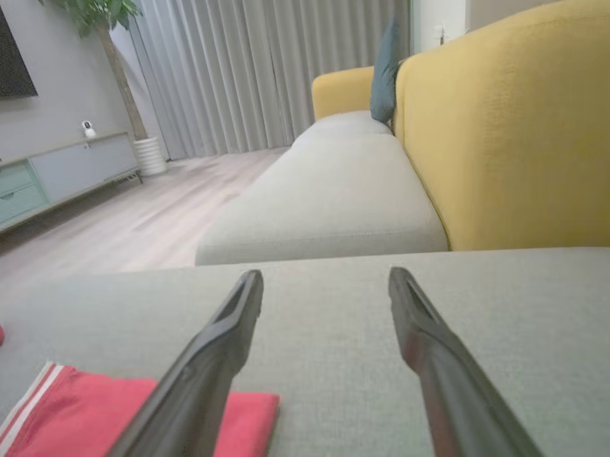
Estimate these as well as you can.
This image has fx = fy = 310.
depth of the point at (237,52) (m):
3.603
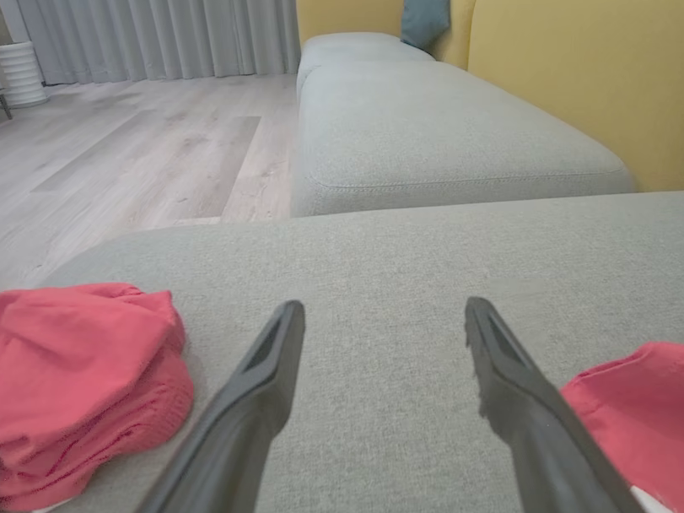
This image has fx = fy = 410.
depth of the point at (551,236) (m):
0.363
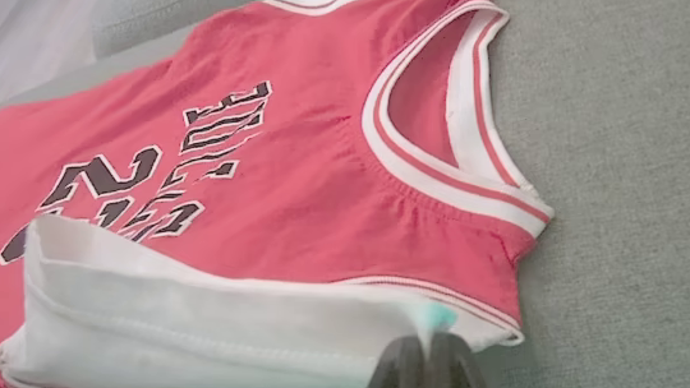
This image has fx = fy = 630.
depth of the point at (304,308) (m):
0.134
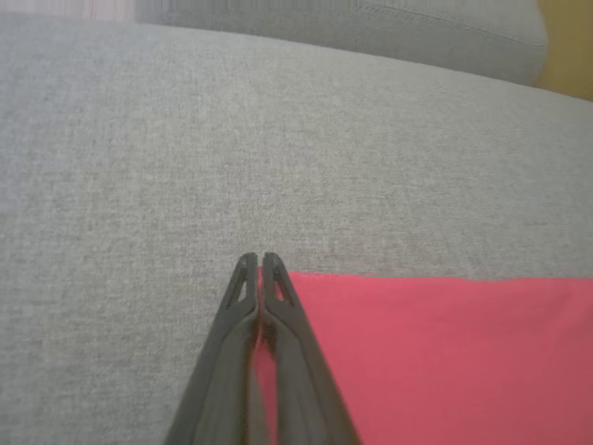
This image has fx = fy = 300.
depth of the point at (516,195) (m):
0.190
